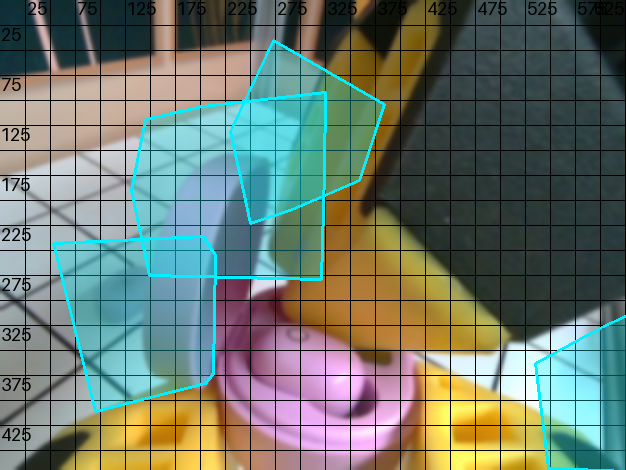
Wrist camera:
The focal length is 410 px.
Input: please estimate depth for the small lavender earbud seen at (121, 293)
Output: About 35.8 cm.
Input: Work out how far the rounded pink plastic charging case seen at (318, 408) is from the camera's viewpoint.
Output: About 6.8 cm.
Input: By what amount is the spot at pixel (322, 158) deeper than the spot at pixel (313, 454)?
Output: About 4.1 cm.
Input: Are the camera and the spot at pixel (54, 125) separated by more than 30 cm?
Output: Yes.
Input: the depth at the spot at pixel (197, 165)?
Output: About 60.9 cm.
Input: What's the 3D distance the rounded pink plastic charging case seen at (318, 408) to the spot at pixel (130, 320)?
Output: About 34.7 cm.
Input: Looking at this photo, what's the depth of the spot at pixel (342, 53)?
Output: About 10.3 cm.
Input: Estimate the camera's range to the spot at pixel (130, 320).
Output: About 36.8 cm.
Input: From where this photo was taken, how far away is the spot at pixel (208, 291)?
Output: About 8.3 cm.
